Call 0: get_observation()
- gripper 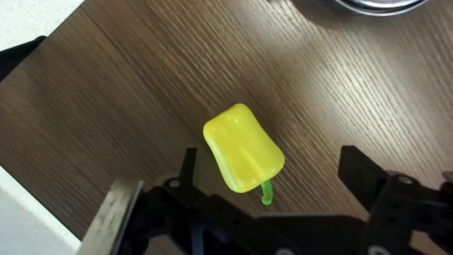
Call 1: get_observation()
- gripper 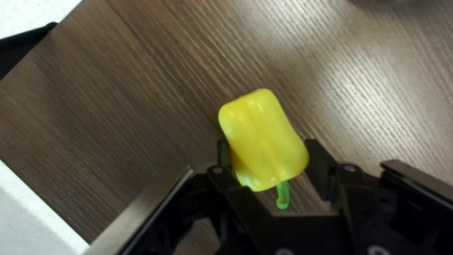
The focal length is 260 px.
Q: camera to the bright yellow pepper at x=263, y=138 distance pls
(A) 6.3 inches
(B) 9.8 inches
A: (A)
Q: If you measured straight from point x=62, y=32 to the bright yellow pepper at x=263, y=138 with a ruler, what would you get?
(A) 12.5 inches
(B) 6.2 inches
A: (B)
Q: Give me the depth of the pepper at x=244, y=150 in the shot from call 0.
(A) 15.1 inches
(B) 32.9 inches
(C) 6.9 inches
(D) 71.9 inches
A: (C)
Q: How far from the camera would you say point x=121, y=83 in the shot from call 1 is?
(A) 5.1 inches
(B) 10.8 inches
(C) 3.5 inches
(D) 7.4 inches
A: (D)
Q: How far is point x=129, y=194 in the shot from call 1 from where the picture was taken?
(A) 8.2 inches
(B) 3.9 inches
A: (A)
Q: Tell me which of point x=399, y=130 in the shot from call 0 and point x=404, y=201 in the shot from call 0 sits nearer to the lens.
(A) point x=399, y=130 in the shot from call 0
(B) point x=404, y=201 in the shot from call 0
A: (B)
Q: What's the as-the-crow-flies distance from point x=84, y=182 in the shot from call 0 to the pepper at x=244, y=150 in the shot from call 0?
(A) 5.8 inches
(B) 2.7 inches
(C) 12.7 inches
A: (A)
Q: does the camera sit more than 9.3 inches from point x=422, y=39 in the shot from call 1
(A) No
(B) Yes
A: (A)
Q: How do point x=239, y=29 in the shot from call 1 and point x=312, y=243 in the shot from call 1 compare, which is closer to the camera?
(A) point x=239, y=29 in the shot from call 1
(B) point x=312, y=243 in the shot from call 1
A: (B)
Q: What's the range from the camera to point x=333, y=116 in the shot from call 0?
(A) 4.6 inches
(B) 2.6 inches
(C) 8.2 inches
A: (C)
